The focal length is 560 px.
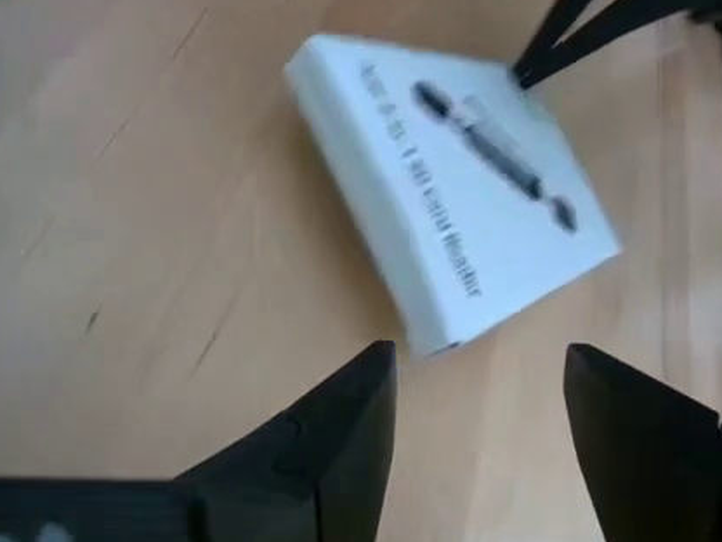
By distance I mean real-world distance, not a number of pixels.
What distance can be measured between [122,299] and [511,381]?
117 mm

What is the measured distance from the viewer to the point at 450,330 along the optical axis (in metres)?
0.144

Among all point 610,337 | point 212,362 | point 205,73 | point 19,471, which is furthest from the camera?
point 610,337

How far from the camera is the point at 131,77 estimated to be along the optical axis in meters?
0.144

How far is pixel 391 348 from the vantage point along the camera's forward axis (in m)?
0.101

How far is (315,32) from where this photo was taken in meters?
0.183

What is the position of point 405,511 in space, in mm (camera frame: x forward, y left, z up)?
(145, -12, -62)

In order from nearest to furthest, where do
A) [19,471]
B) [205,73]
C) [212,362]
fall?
[19,471]
[212,362]
[205,73]

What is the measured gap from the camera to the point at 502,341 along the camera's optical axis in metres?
0.184

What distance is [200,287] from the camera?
0.136m

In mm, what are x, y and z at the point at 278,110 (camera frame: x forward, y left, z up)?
(165, 23, 46)

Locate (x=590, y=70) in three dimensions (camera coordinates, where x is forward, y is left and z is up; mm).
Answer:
(283, -121, 105)

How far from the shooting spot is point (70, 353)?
117 millimetres

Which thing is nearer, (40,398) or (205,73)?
(40,398)

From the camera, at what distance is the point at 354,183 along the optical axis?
5.98 inches

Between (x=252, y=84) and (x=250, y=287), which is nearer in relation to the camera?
(x=250, y=287)

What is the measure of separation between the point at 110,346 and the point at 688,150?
0.335 meters

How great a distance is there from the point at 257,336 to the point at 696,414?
0.098 meters

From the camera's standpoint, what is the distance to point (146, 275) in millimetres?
130

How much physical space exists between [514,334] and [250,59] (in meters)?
0.120

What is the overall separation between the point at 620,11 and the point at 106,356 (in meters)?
0.194

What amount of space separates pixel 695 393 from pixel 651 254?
0.067 metres

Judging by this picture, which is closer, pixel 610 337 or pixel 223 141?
pixel 223 141
